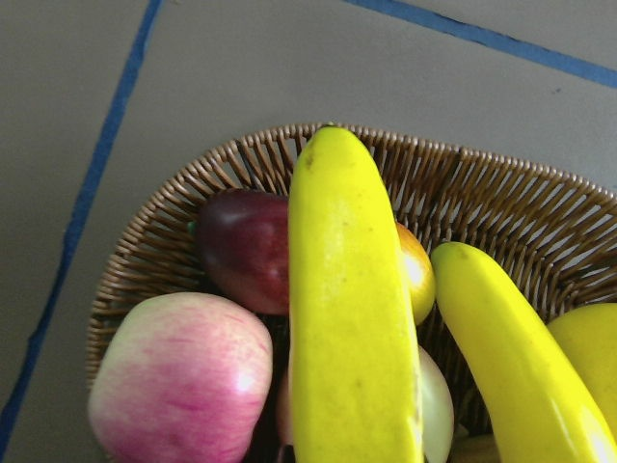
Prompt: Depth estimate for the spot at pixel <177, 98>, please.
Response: 269mm.

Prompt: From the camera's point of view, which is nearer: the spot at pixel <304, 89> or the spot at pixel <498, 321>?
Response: The spot at pixel <498, 321>.

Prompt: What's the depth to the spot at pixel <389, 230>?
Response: 127mm.

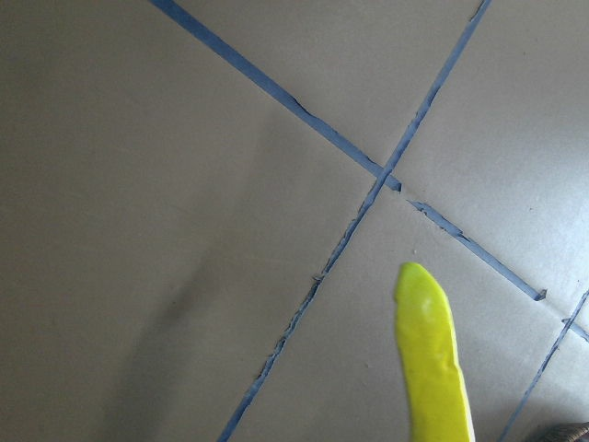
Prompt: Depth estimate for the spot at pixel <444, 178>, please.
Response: 422mm.

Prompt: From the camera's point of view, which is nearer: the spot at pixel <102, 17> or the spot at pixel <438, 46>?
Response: The spot at pixel <102, 17>.

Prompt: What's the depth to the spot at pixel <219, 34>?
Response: 301mm.

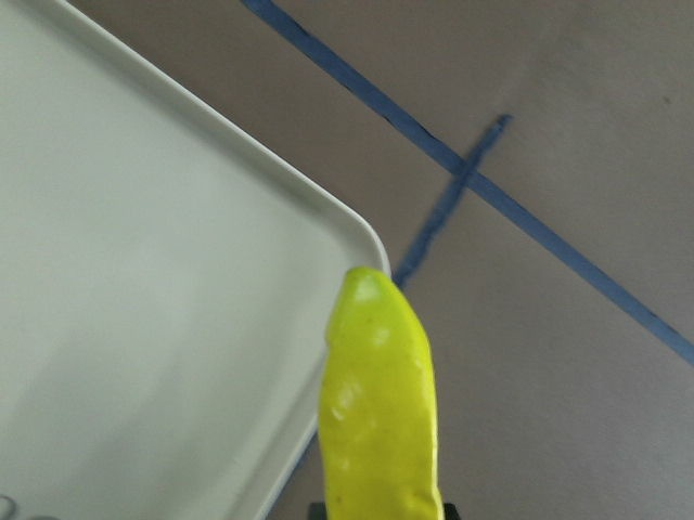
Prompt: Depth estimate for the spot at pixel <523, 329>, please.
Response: 277mm.

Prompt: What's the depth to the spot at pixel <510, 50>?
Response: 264mm.

